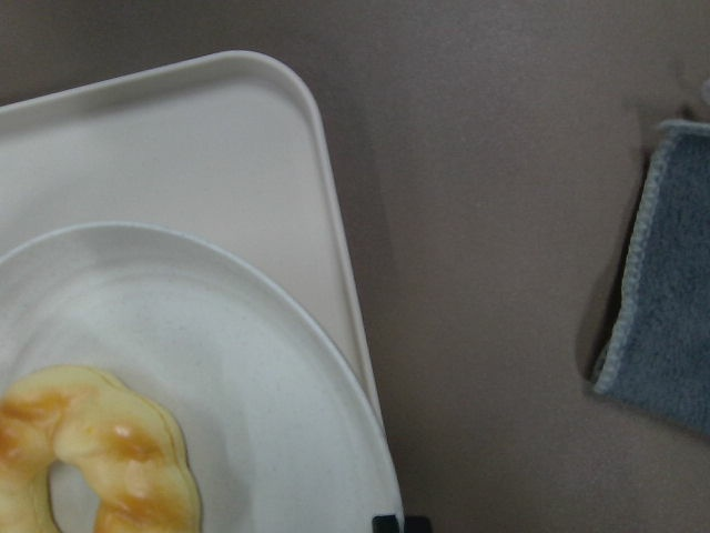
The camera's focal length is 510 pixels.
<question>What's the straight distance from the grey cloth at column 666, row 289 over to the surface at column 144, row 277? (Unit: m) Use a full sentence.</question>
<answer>The real-world distance between the grey cloth at column 666, row 289 and the surface at column 144, row 277 is approximately 0.192m.</answer>
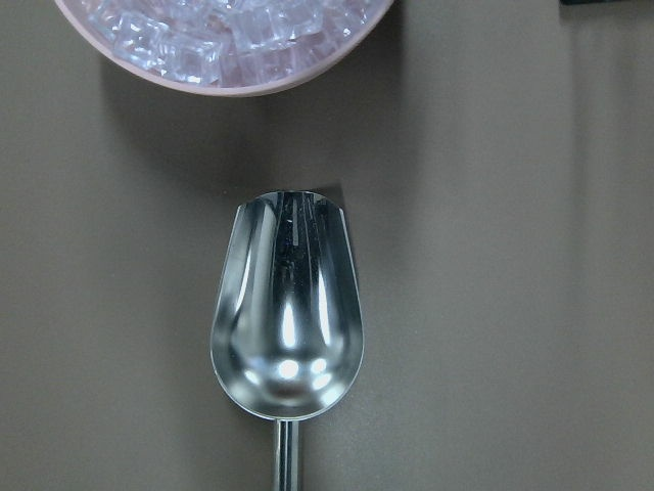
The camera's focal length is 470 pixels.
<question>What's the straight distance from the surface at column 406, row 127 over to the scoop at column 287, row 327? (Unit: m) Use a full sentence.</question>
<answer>The real-world distance between the surface at column 406, row 127 and the scoop at column 287, row 327 is approximately 0.157m.</answer>
